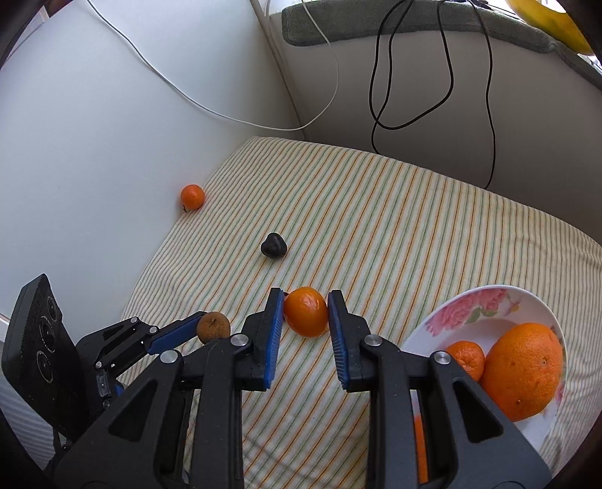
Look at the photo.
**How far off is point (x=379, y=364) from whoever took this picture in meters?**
Approx. 0.065 meters

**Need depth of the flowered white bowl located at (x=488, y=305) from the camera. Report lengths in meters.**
Approx. 0.129 meters

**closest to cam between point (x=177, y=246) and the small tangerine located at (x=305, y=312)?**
The small tangerine located at (x=305, y=312)

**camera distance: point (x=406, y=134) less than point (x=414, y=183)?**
No

